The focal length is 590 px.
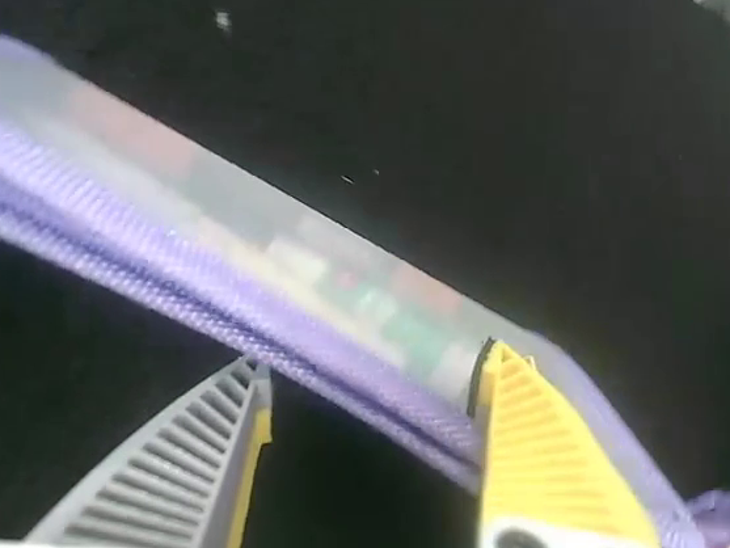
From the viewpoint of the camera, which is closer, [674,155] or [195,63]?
[195,63]

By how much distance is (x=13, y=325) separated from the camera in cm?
18.6

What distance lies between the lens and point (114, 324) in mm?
197

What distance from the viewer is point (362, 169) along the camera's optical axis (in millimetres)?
249

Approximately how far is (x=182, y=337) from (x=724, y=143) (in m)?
0.30

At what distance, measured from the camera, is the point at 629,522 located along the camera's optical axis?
0.274 feet

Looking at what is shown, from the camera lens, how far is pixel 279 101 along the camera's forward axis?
0.24 m

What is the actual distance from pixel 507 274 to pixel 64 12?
0.670 ft

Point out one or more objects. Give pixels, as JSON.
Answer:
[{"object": "pouch", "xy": [266, 261]}]

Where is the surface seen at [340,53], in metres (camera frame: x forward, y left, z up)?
(0.261, 0.011, 0.097)

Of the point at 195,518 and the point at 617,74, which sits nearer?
the point at 195,518

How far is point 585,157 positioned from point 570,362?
103 millimetres

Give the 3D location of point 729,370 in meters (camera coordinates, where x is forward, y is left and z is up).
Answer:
(0.289, -0.172, -0.045)

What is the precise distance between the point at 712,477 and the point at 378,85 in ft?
0.74

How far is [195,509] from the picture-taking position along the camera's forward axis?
0.09 metres

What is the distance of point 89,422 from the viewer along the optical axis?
0.19m

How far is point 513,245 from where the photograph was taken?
0.870 feet

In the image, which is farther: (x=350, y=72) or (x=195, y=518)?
(x=350, y=72)
